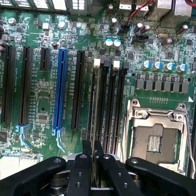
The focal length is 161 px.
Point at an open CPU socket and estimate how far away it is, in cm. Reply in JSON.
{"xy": [155, 139], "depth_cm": 18.9}
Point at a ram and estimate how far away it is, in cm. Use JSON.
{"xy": [94, 110], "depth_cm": 18.9}
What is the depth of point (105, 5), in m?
0.185
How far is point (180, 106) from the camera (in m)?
0.189
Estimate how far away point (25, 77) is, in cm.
18.1
